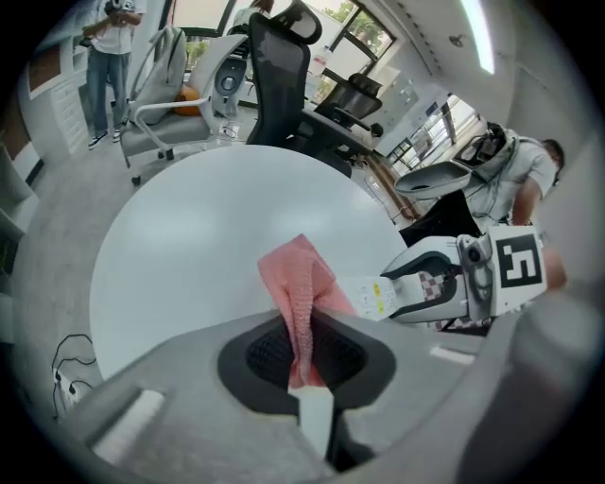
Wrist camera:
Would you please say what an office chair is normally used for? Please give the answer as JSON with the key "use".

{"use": "sitting on, usually while working at a desk"}

What's the z-distance of the pink cloth at 302,288 from the camera? Round it.

About 10 cm.

How far away does the point at 344,192 sit from the point where this was shot? Round it.

I'd say 26 cm.

Between the point at 241,323 and the pink cloth at 302,288, how far is it? Round it.

Just about 4 cm.

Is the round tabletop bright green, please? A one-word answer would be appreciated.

White

So how far is the point at 388,250 from the point at 262,294? Round it.

roughly 24 cm

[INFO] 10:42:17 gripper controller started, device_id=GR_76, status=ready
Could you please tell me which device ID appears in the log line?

The device ID in the log line is GR_76.

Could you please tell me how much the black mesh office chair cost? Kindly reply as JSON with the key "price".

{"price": "cannot tell from the photo"}

